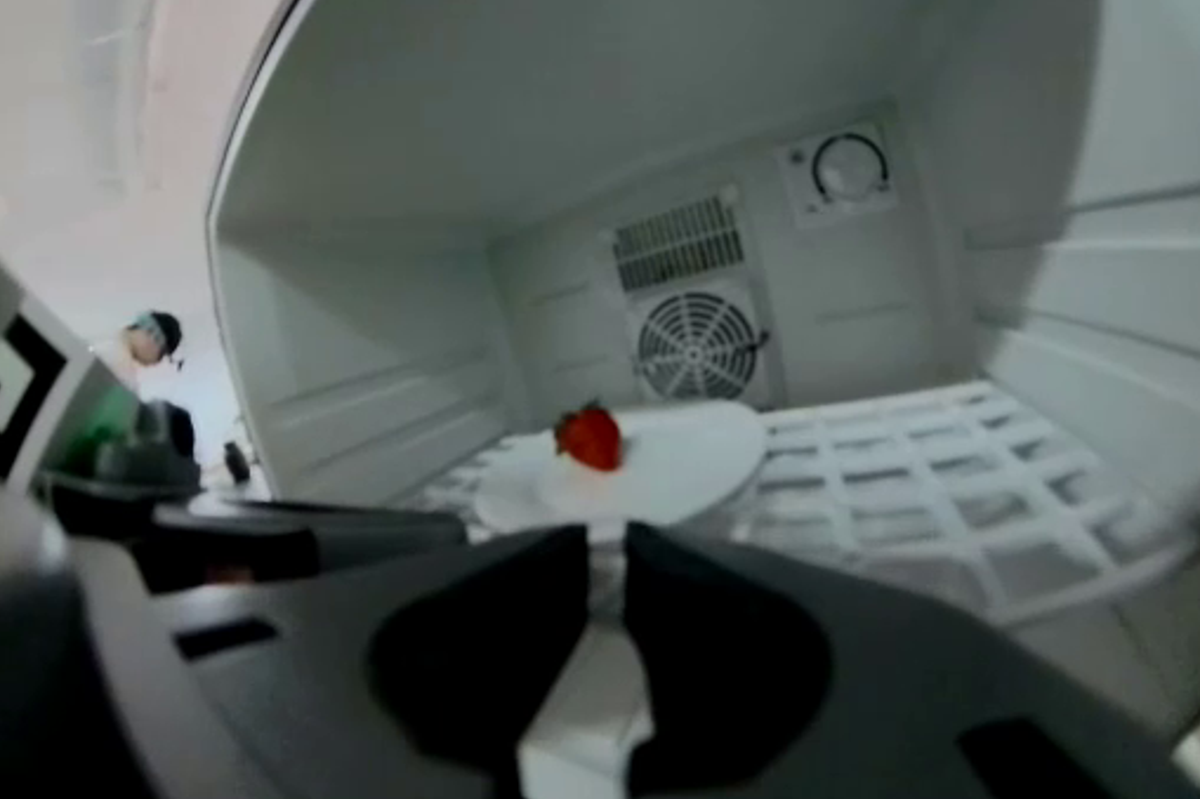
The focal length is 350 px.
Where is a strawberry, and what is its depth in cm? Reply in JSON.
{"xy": [590, 437], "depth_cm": 17.8}
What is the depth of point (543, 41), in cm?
9.8
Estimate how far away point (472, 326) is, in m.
0.285
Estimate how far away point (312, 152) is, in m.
0.114
